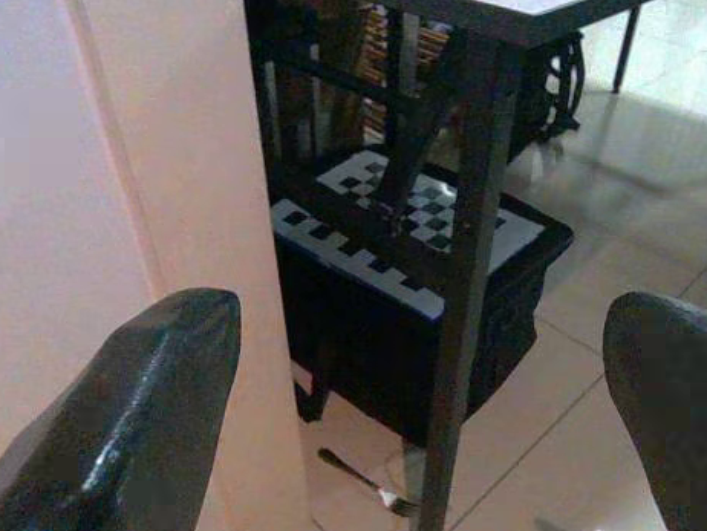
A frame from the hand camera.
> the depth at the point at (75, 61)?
About 322 millimetres.
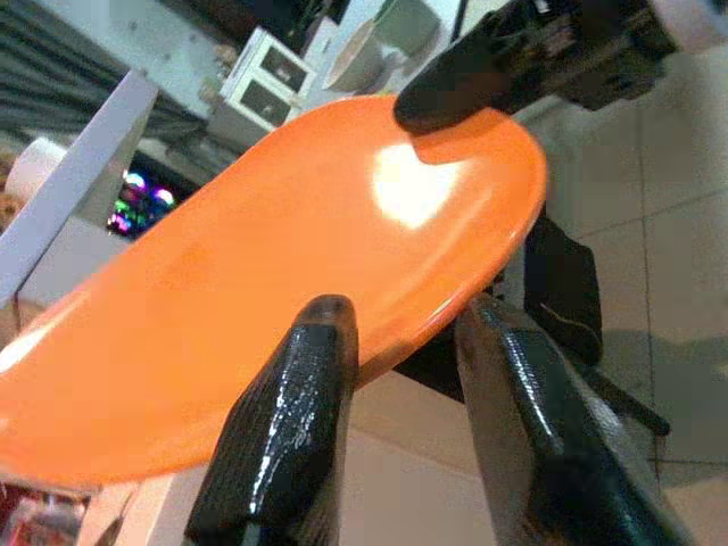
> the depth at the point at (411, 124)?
About 209 millimetres.
